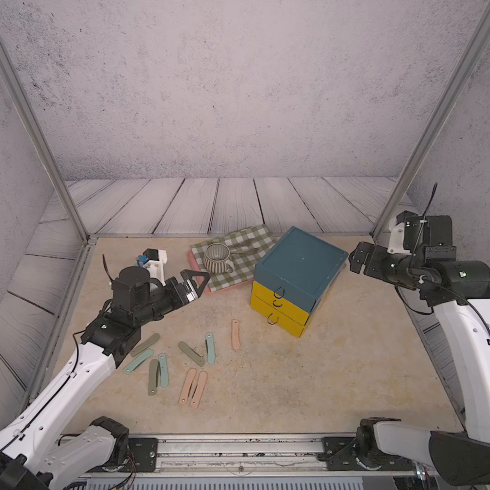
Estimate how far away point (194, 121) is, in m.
0.931
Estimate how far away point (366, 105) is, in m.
0.894
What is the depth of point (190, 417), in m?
0.809
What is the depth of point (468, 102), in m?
0.815
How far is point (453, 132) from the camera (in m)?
0.872
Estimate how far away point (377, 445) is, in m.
0.636
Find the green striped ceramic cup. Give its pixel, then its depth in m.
(216, 260), 1.061 m
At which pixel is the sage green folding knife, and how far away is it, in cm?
(154, 364), 89.2 cm
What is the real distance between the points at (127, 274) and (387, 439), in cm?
60.2
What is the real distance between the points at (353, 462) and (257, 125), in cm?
93.3
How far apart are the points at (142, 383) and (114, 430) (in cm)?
21.5
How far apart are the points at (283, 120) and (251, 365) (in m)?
0.732
